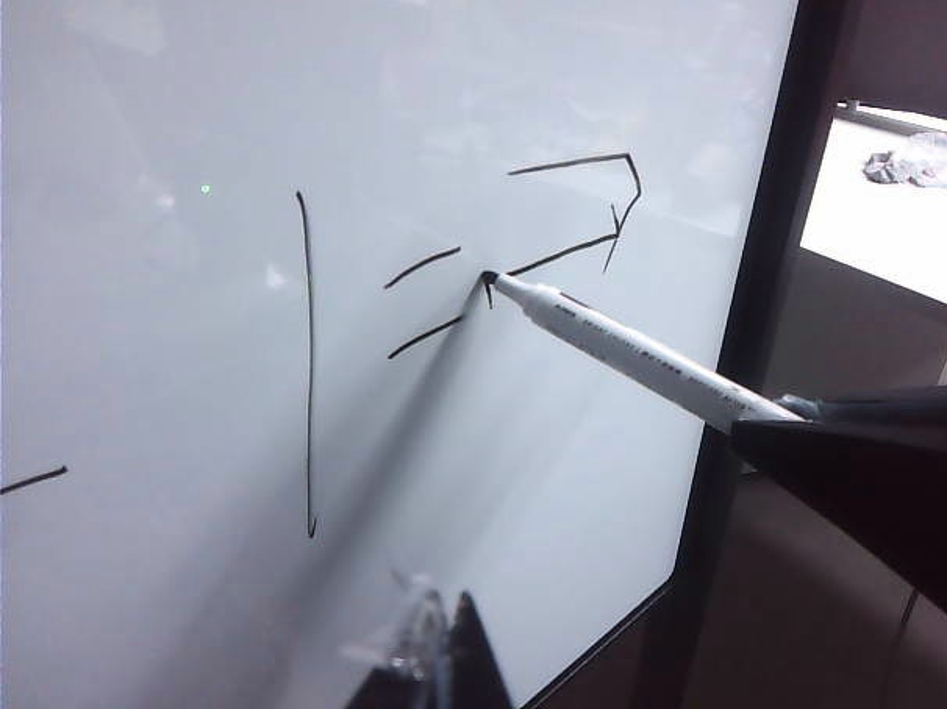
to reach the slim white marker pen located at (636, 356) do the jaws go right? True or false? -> True
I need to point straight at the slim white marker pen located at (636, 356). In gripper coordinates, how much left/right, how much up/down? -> Right: 4.8 cm, down: 3.8 cm
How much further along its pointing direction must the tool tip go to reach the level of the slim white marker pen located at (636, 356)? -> 13.4 cm
